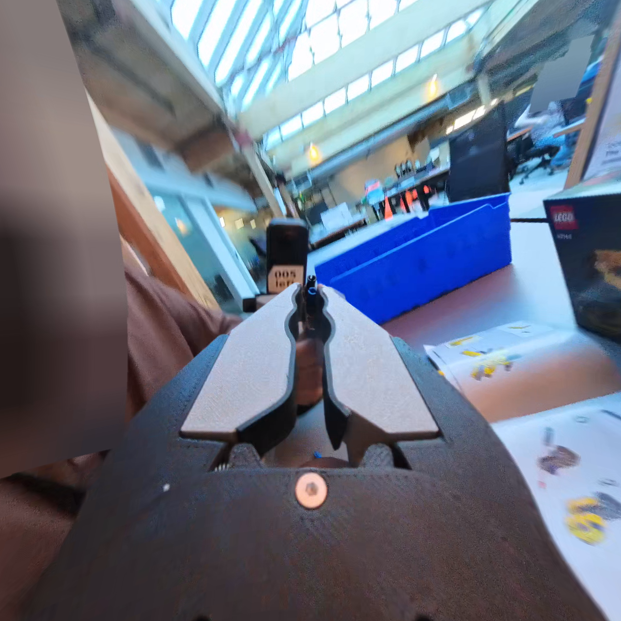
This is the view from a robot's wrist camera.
Find the depth of the blue bin at <420, 255>. Measure in cm. Roughly is fine. Tell me briefly.
37 cm or so.
please estimate depth for pixel <234, 358>
Measure in cm. Roughly is fine. Tell me briefly.
8 cm, roughly.
Estimate the camera's range to pixel <383, 8>. Measure in cm. Roughly is fine. Tell me briefly.
Depth: 422 cm.
Distance of the blue bin at <420, 255> relative to pixel <234, 358> (cm)? Roughly is fine. Tell me briefly.
36 cm or so.
Say how far pixel <307, 554> is from pixel <270, 383>. Measure in cm. Roughly is fine. Tell me briefly.
My estimate is 4 cm.
